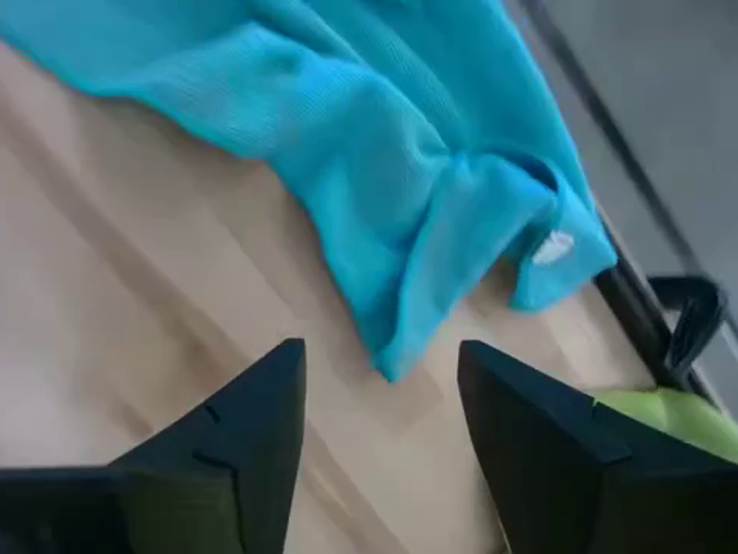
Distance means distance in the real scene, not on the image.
- Distance, the point at 216,173 to the point at 465,268? Reply in plain English.
- Straight-line distance, the point at 216,173 to the point at 465,268: 146 millimetres.
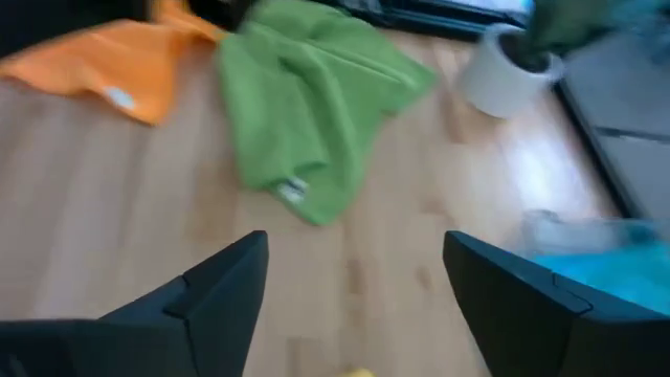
- Distance, the point at 397,306 to the point at 296,303? Reply in plain English.
- Straight-line distance, the point at 397,306 to the point at 296,303: 89 millimetres.
